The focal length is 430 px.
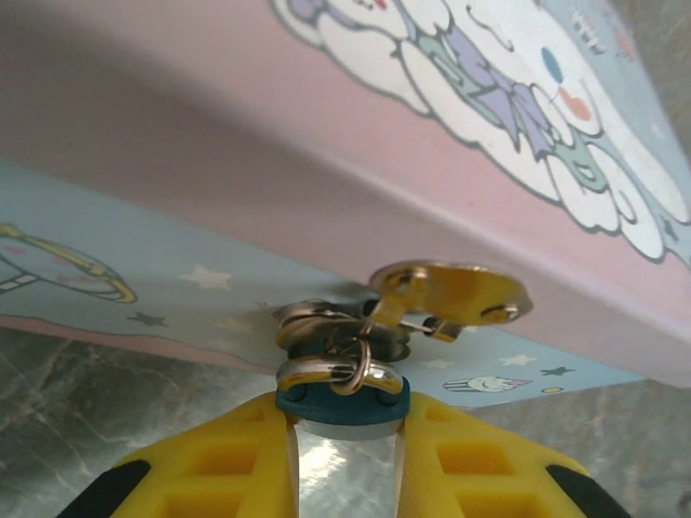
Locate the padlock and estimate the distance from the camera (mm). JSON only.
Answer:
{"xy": [343, 396], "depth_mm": 78}

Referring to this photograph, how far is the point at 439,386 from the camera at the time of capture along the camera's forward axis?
0.358 ft

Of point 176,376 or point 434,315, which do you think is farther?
point 176,376

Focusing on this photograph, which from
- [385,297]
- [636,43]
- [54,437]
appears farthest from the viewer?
[636,43]

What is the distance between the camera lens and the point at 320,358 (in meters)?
0.071

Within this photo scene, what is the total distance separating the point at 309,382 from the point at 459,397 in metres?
0.058

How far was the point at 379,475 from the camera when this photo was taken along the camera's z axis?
0.161 meters

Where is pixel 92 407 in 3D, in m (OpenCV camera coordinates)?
(-0.067, 0.040, 0.114)

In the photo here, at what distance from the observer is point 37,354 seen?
0.358 ft

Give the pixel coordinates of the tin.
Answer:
(217, 162)

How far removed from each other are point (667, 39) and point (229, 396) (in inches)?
17.33

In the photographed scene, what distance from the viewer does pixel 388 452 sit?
0.537 feet

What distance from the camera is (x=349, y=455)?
15.5cm

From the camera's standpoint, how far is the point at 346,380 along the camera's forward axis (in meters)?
0.072

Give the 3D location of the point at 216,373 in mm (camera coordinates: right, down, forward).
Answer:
(-39, 36, 132)

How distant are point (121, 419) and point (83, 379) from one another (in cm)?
1.5

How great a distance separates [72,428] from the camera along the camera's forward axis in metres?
0.112

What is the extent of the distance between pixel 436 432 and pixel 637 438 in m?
0.265

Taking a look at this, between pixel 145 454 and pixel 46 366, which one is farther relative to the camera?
pixel 46 366
